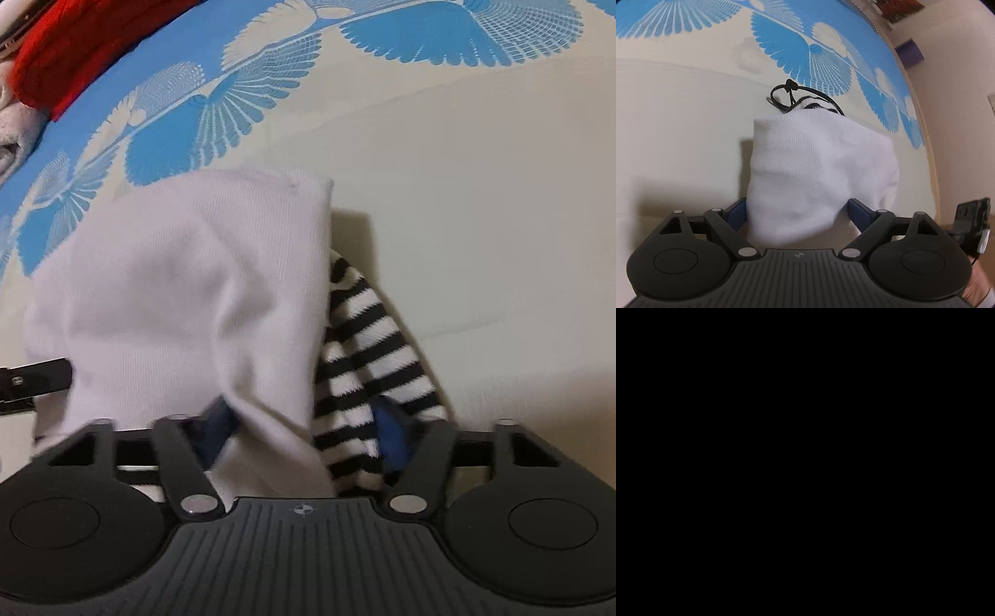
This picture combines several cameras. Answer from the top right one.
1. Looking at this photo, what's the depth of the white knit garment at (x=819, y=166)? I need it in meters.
Estimated at 0.125 meters.
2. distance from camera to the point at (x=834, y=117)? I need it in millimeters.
Somewhere near 138 millimeters.
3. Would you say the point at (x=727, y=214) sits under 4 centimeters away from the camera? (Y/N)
N
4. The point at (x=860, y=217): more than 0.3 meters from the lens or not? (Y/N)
N
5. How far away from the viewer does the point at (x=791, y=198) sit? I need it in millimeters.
It's about 122 millimeters away.
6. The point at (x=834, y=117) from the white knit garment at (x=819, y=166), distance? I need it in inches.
That's roughly 1.7 inches.
